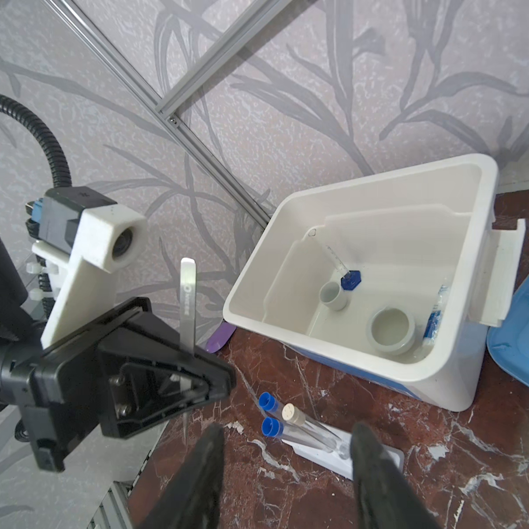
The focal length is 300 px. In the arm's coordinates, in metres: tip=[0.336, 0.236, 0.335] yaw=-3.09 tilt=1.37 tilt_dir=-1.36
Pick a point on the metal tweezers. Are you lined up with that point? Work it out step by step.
Metal tweezers: at (187, 297)
Going straight down, the gripper lands: below the picture
Offset right in the picture ≈ -0.068 m
Offset up in the picture ≈ 0.089 m
Picture right, in the arm's axes = (cos(yaw), sin(yaw)) = (cos(-3.09), sin(-3.09)) = (-0.999, -0.052)
Picture up, in the arm's axes = (-sin(yaw), cos(yaw)) = (0.052, -0.999)
Move = offset right × picture right + offset up × picture up = -0.068 × (-0.999, -0.052) + 0.089 × (0.052, -0.999) = (0.073, -0.085) m
Target = tip + move = (0.336, 0.236) + (0.073, -0.085) = (0.409, 0.151) m
Distance to move = √(0.073² + (-0.085)²) = 0.112 m
Lined up (within 0.02 m)? 0.112 ≥ 0.02, so no
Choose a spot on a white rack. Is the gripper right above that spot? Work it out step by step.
White rack: at (336, 462)
Going straight down, the gripper lands: below the picture
Offset right in the picture ≈ -0.131 m
Offset up in the picture ≈ 0.083 m
Picture right, in the arm's axes = (cos(yaw), sin(yaw)) = (cos(-3.09), sin(-3.09)) = (-0.999, -0.052)
Picture up, in the arm's axes = (-sin(yaw), cos(yaw)) = (0.052, -0.999)
Move = offset right × picture right + offset up × picture up = -0.131 × (-0.999, -0.052) + 0.083 × (0.052, -0.999) = (0.135, -0.076) m
Target = tip + move = (0.336, 0.236) + (0.135, -0.076) = (0.471, 0.160) m
Distance to move = √(0.135² + (-0.076)²) = 0.155 m
Lined up (within 0.02 m)? 0.155 ≥ 0.02, so no
